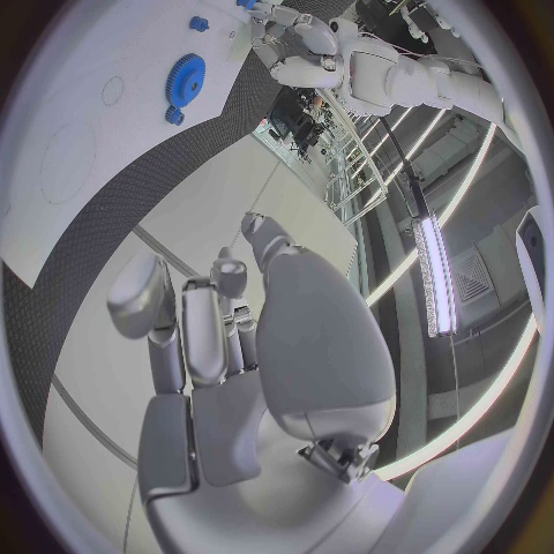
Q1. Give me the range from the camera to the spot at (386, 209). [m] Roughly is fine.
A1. 2.4

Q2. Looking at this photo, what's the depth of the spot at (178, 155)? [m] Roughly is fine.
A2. 0.2

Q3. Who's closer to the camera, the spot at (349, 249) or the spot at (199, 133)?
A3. spot at (199, 133)

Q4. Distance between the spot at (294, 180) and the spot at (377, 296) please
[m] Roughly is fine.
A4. 1.7

